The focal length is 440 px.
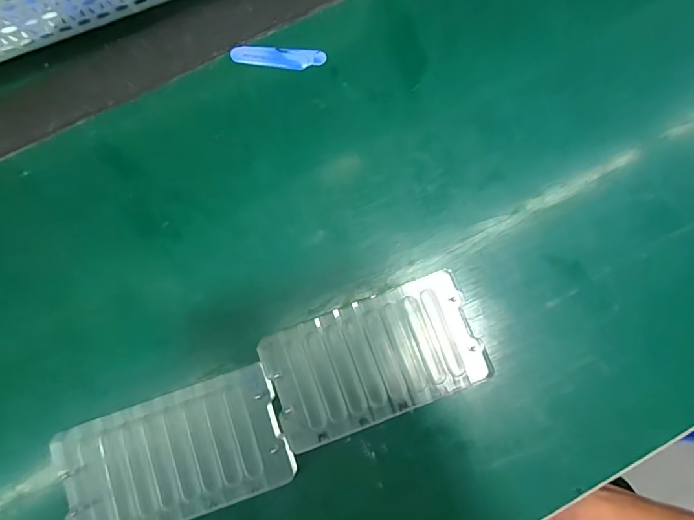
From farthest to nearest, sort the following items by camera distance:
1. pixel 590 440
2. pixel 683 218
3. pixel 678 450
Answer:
pixel 678 450
pixel 683 218
pixel 590 440

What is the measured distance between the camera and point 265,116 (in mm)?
293

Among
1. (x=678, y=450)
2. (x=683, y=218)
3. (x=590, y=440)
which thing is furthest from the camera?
(x=678, y=450)

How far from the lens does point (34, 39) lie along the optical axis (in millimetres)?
294

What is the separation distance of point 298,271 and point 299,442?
0.098m

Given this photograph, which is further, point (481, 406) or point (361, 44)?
point (361, 44)

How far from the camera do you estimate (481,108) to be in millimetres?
289

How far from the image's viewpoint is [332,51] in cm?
29.8

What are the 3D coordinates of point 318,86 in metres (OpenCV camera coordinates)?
(-0.019, -0.116, 0.295)

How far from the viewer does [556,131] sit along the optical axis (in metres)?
0.286

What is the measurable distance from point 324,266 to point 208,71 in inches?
6.06

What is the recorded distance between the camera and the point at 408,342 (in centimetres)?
25.2

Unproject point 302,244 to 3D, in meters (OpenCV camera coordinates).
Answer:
(-0.028, -0.009, 0.277)

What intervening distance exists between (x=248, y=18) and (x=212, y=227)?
5.85 inches

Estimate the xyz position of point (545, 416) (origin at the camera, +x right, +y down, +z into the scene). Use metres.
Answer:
(0.116, 0.091, 0.254)

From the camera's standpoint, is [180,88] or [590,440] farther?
[180,88]

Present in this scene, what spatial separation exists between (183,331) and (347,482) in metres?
0.131

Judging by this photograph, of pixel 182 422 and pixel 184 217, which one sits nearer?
pixel 182 422

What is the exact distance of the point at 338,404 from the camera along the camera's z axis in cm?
24.8

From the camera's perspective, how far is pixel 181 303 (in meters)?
0.274

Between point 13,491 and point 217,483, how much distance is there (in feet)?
0.394

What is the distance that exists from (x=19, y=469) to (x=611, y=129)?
41.6 centimetres

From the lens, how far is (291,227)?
27.9 centimetres
